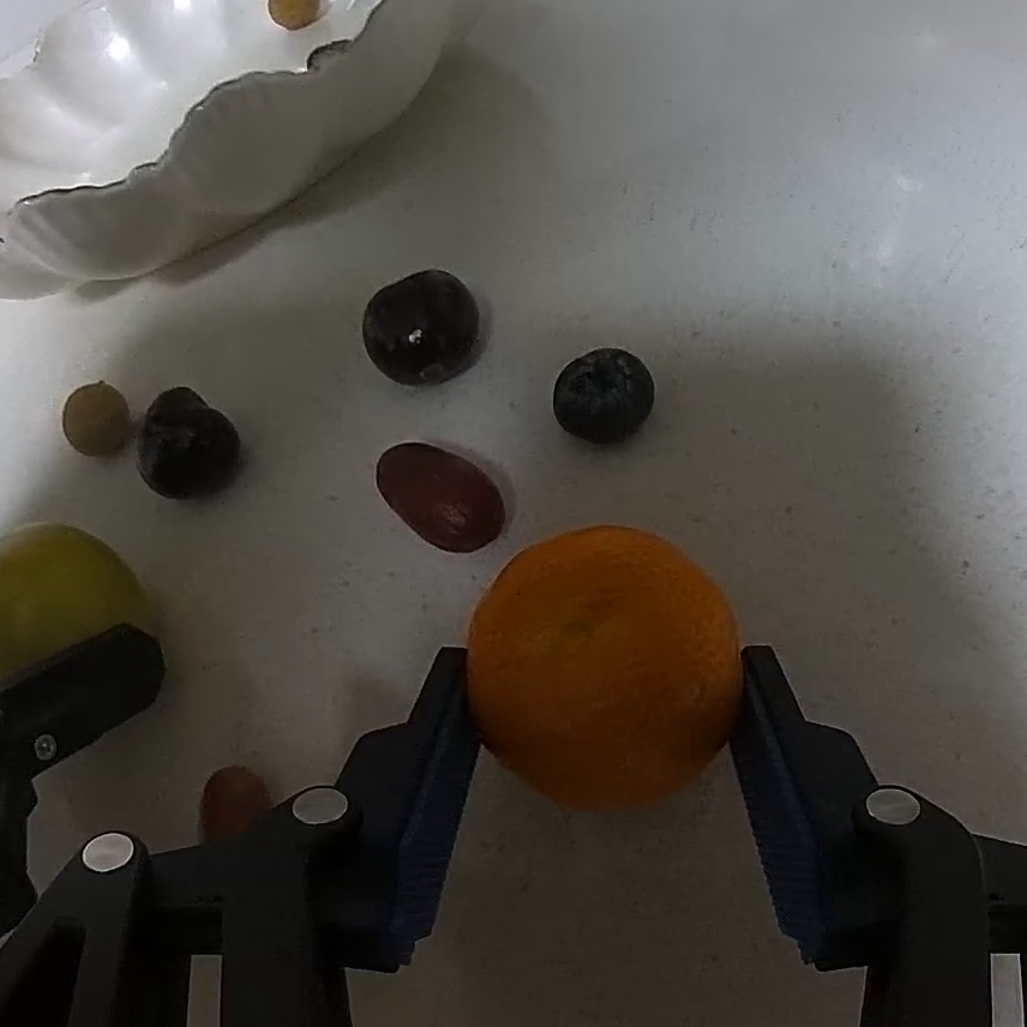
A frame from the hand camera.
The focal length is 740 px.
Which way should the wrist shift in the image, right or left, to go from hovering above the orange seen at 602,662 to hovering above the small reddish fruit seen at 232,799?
left
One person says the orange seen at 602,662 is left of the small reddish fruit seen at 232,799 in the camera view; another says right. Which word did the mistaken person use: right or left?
left
